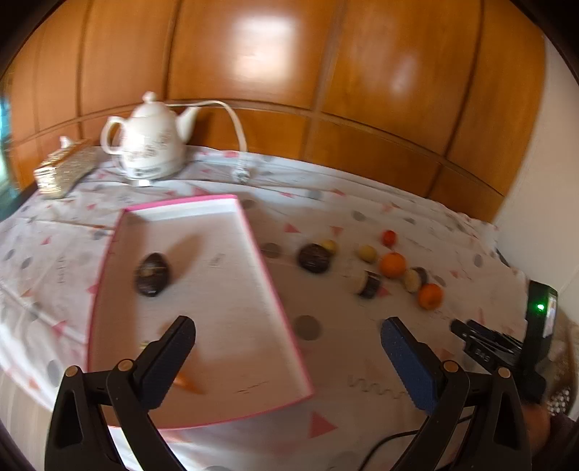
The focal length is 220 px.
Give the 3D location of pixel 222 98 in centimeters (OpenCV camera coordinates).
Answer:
(-15.5, -36.4, 41.8)

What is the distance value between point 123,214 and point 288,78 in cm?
43.2

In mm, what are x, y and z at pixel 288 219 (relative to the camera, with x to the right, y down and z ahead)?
(1, -54, 367)

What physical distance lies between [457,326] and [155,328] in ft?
1.179

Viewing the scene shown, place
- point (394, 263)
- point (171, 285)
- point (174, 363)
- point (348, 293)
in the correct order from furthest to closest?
point (394, 263) → point (348, 293) → point (171, 285) → point (174, 363)

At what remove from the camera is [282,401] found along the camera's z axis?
0.160 meters

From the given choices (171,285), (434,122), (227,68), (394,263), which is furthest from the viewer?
(434,122)

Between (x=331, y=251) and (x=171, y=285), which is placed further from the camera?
(x=331, y=251)

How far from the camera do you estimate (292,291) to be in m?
0.257

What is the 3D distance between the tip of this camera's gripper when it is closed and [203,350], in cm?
10.8

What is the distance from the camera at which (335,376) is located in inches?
7.38

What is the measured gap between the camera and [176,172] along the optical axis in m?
0.430

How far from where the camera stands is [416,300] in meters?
0.290

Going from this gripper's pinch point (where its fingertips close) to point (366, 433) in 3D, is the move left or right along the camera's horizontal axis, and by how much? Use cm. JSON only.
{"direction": "right", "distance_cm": 7.2}

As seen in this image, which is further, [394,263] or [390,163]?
[390,163]

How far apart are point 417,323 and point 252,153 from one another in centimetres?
49.2

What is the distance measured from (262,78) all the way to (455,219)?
66.1 cm

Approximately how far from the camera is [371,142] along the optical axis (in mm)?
479

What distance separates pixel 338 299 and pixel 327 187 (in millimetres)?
304

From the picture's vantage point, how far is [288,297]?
0.822 feet

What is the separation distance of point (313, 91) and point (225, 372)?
539 millimetres

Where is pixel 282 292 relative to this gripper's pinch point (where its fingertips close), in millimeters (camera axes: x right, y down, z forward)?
(-6, 11, 124)

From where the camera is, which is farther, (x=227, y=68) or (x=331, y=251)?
(x=227, y=68)

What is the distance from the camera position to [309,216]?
38.9cm

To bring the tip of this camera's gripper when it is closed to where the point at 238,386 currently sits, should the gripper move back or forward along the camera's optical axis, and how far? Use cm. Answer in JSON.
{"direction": "forward", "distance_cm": 3.2}

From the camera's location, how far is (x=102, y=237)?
26.0 cm

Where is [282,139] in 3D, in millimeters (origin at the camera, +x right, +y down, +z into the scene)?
(-11, -274, 491)
